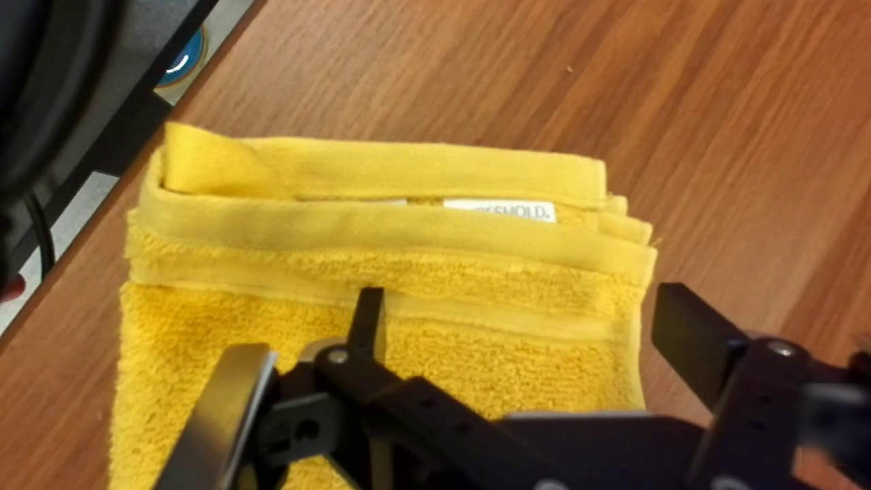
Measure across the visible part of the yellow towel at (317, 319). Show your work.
True size: about 17.0 cm
Edges: (122, 305), (637, 343)
Size in pixels = sqrt((637 - 122)^2 + (343 - 305)^2) = 516 px
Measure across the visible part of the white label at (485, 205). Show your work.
True size: about 3.9 cm
Edges: (443, 201), (554, 212)
Size in pixels = sqrt((554 - 443)^2 + (212 - 201)^2) = 112 px
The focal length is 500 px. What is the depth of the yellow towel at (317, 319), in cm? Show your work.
Distance from the camera = focal length * true size / size in pixels = 500 * 17.0 / 516 = 16.5 cm
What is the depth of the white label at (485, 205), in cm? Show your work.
Distance from the camera = focal length * true size / size in pixels = 500 * 3.9 / 112 = 17.4 cm
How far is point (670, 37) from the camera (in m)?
0.209
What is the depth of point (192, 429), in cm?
9.0
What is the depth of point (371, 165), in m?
0.167
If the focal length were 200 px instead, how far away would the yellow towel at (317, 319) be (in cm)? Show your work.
Distance from the camera = focal length * true size / size in pixels = 200 * 17.0 / 516 = 6.6 cm
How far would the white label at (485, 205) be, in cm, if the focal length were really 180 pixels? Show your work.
Distance from the camera = focal length * true size / size in pixels = 180 * 3.9 / 112 = 6.3 cm
